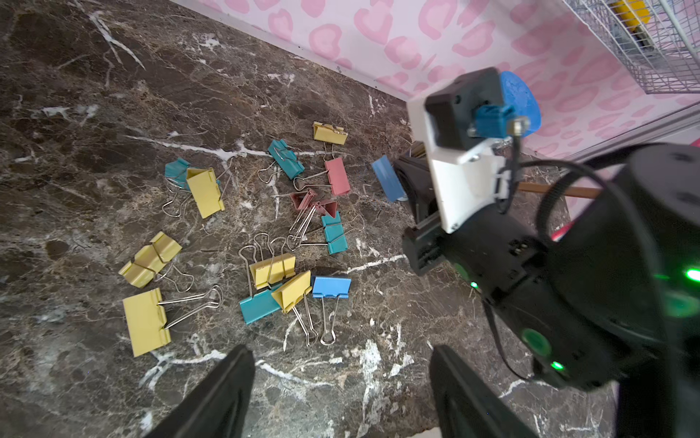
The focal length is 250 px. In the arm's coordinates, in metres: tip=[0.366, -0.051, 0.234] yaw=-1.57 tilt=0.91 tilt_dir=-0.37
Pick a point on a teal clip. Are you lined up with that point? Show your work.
Teal clip: at (259, 306)
Going straight down, the gripper lands at: (261, 330)
Error right in the picture ≈ -0.007 m
Error up in the picture ≈ 0.024 m
Picture right, in the arm's axes = (cos(yaw), sin(yaw)) = (cos(-1.57), sin(-1.57)) = (0.001, -1.000)
Picture up, in the arm's axes = (-sin(yaw), cos(yaw)) = (1.000, 0.001)
Move = error right × picture right + error up × picture up = -0.007 × (0.001, -1.000) + 0.024 × (1.000, 0.001) = (0.024, 0.007) m
Goal = tip + move = (0.366, -0.051) + (0.024, 0.007) = (0.390, -0.044) m
Length of the move = √(0.024² + 0.007²) = 0.025 m
Lined up (within 0.02 m)? 0.025 ≥ 0.02, so no
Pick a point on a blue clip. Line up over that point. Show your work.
Blue clip: at (283, 154)
Going straight down, the gripper lands at: (261, 330)
Error right in the picture ≈ 0.002 m
Error up in the picture ≈ 0.208 m
Picture right, in the arm's axes = (cos(yaw), sin(yaw)) = (cos(-1.57), sin(-1.57)) = (0.001, -1.000)
Picture up, in the arm's axes = (-sin(yaw), cos(yaw)) = (1.000, 0.001)
Move = error right × picture right + error up × picture up = 0.002 × (0.001, -1.000) + 0.208 × (1.000, 0.001) = (0.208, -0.002) m
Goal = tip + move = (0.366, -0.051) + (0.208, -0.002) = (0.574, -0.053) m
Length of the move = √(0.208² + (-0.002)²) = 0.208 m
Lined up before moving (within 0.02 m)? 0.208 ≥ 0.02, so no
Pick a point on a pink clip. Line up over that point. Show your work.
Pink clip: at (339, 181)
Going straight down, the gripper lands at: (261, 330)
Error right in the picture ≈ 0.087 m
Error up in the picture ≈ 0.188 m
Picture right, in the arm's axes = (cos(yaw), sin(yaw)) = (cos(-1.57), sin(-1.57)) = (0.001, -1.000)
Picture up, in the arm's axes = (-sin(yaw), cos(yaw)) = (1.000, 0.001)
Move = error right × picture right + error up × picture up = 0.087 × (0.001, -1.000) + 0.188 × (1.000, 0.001) = (0.188, -0.087) m
Goal = tip + move = (0.366, -0.051) + (0.188, -0.087) = (0.554, -0.138) m
Length of the move = √(0.188² + (-0.087)²) = 0.207 m
Lined up before moving (within 0.02 m)? 0.207 ≥ 0.02, so no
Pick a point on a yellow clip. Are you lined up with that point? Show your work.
Yellow clip: at (202, 184)
Going straight down, the gripper lands at: (261, 330)
Error right in the picture ≈ -0.081 m
Error up in the picture ≈ 0.135 m
Picture right, in the arm's axes = (cos(yaw), sin(yaw)) = (cos(-1.57), sin(-1.57)) = (0.001, -1.000)
Picture up, in the arm's axes = (-sin(yaw), cos(yaw)) = (1.000, 0.001)
Move = error right × picture right + error up × picture up = -0.081 × (0.001, -1.000) + 0.135 × (1.000, 0.001) = (0.135, 0.081) m
Goal = tip + move = (0.366, -0.051) + (0.135, 0.081) = (0.501, 0.030) m
Length of the move = √(0.135² + 0.081²) = 0.157 m
Lined up (within 0.02 m)? 0.157 ≥ 0.02, so no
